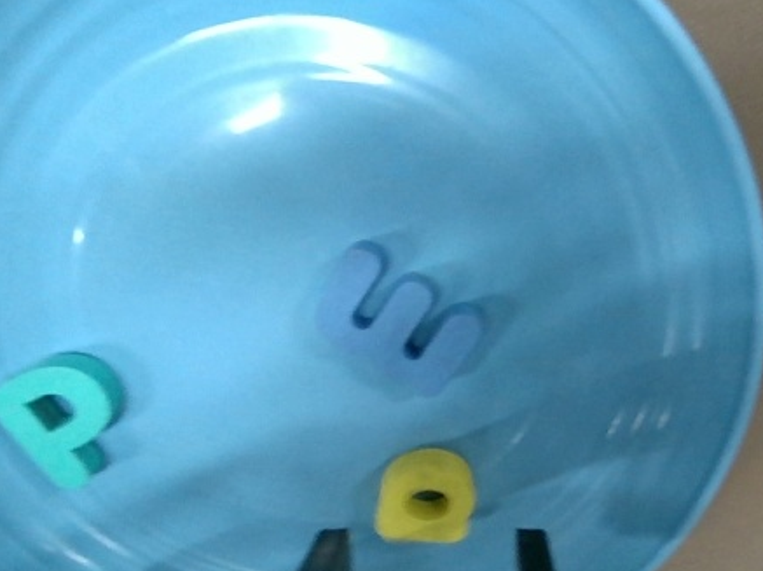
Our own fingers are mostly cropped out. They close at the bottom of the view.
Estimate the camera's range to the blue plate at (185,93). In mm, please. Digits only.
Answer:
140
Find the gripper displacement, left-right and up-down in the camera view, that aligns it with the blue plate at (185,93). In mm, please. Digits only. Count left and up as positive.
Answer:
+49, +109
